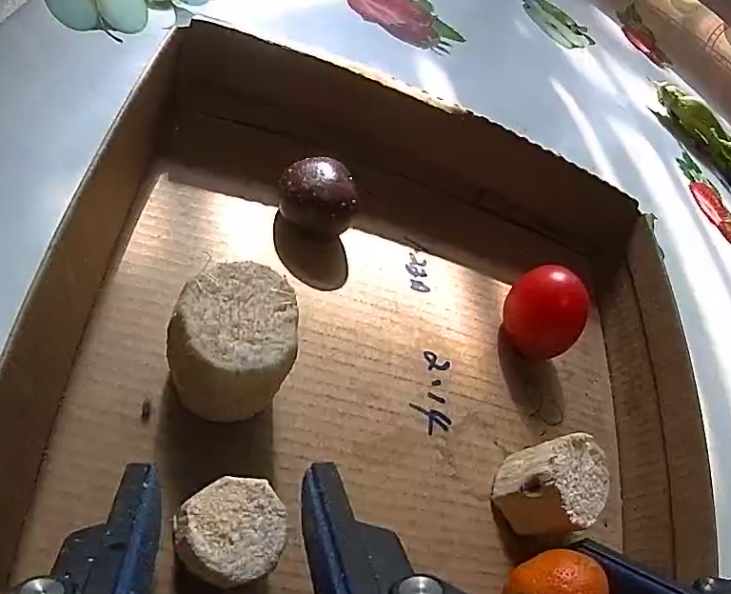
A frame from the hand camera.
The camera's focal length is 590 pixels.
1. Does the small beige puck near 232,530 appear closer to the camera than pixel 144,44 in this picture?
Yes
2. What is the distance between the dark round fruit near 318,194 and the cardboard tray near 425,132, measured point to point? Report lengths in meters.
0.056 meters
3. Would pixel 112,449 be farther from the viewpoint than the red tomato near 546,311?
No
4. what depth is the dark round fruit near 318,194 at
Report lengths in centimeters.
17.6 centimeters
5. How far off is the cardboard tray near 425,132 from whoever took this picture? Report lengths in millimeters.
208 millimeters
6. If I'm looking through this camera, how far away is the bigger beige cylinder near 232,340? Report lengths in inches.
4.9 inches
